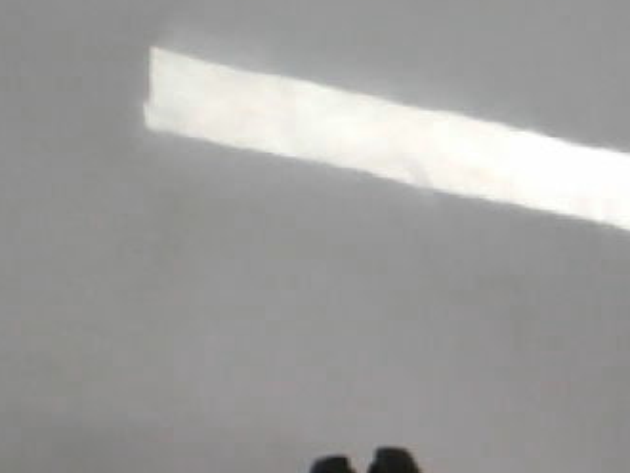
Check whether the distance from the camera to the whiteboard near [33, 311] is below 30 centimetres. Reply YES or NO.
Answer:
YES
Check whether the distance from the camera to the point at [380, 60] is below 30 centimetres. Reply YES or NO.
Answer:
YES
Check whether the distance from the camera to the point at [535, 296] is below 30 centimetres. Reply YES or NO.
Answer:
YES
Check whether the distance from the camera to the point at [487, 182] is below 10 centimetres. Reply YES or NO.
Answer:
NO
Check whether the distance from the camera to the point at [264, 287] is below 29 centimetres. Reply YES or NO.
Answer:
YES
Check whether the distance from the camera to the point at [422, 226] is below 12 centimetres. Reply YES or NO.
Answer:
NO
